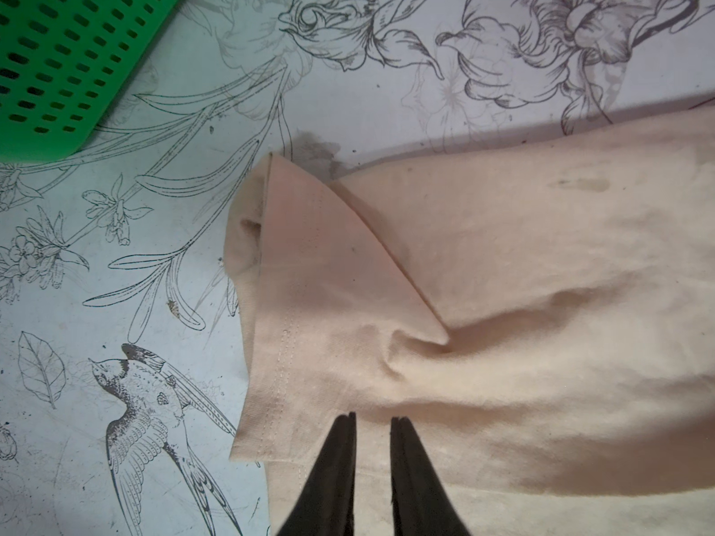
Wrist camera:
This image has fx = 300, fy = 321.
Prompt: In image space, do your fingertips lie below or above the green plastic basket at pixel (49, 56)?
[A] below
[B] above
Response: [A]

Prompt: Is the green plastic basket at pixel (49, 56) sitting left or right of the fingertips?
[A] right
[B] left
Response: [B]

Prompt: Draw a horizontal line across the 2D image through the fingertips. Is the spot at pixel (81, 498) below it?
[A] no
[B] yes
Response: [B]

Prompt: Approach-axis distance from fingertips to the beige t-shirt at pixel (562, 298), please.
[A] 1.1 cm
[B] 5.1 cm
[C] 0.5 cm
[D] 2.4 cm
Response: [B]

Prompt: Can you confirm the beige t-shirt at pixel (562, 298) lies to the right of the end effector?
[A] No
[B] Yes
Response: [B]

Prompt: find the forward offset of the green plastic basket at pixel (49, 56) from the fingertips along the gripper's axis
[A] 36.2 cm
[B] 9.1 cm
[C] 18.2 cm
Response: [B]

